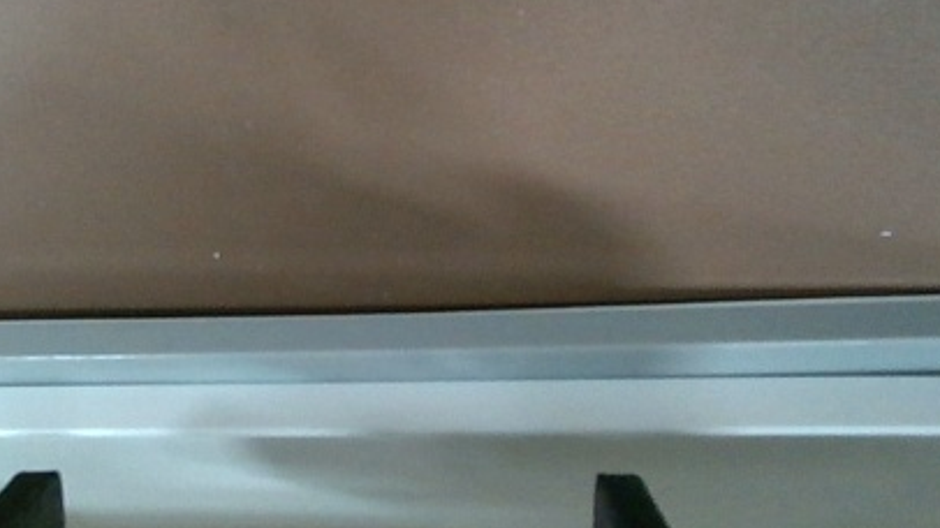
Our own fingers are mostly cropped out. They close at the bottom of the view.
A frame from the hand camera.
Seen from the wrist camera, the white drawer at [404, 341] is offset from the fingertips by 0.5 inches to the right.
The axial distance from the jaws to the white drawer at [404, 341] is 0.4 inches.
